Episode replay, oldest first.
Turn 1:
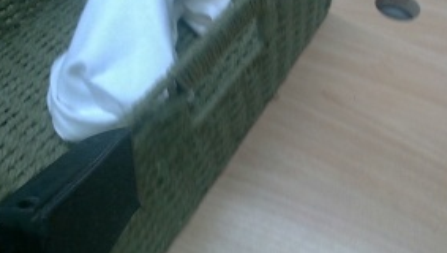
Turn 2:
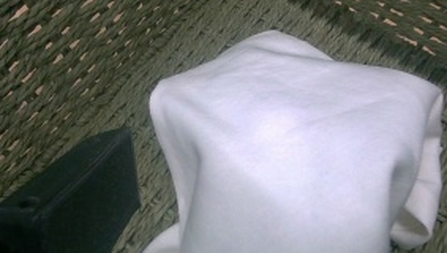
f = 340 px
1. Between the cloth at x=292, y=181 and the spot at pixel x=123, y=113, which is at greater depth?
the spot at pixel x=123, y=113
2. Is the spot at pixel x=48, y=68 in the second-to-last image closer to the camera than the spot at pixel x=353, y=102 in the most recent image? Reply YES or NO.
NO
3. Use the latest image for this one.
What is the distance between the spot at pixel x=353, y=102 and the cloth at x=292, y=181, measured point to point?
around 43mm
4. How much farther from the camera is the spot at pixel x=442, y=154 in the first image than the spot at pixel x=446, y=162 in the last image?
88mm
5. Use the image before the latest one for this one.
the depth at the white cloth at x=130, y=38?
around 257mm
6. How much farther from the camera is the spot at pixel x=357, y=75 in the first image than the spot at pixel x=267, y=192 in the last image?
206mm
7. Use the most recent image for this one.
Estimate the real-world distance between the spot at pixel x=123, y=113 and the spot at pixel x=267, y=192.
around 125mm
